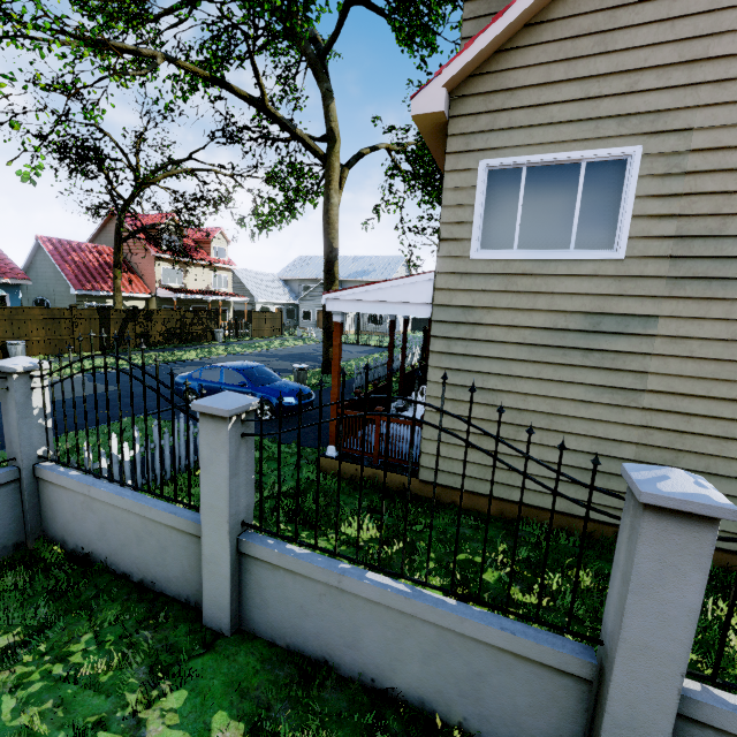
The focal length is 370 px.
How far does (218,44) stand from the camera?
1664cm

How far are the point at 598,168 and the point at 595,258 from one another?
1.18 metres

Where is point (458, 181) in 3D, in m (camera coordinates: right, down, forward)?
(1.36, -2.81, 5.54)

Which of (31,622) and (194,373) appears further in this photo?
(194,373)

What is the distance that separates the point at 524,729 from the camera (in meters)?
2.71

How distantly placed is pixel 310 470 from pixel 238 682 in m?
4.18

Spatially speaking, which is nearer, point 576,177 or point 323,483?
point 576,177

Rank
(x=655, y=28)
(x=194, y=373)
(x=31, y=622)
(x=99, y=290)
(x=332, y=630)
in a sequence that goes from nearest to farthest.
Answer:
(x=332, y=630) → (x=31, y=622) → (x=655, y=28) → (x=194, y=373) → (x=99, y=290)

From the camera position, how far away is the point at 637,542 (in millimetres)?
2166

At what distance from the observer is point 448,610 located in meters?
2.81

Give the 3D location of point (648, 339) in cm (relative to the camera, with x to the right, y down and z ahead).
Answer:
(374, -39, 492)

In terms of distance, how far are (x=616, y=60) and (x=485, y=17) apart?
2.14 meters

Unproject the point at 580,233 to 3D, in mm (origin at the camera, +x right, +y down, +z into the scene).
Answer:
(2937, -1870, 5094)

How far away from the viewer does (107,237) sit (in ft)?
95.2

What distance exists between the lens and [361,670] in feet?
10.5

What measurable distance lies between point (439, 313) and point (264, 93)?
1525cm

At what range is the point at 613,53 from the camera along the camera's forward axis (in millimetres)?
4664

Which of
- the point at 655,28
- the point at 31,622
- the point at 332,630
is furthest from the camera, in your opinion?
the point at 655,28

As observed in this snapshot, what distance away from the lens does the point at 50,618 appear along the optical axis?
12.0 feet

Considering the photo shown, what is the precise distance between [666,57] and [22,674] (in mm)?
9296

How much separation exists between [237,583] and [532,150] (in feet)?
21.2

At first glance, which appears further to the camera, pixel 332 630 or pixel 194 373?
pixel 194 373

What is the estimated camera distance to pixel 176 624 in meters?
3.73
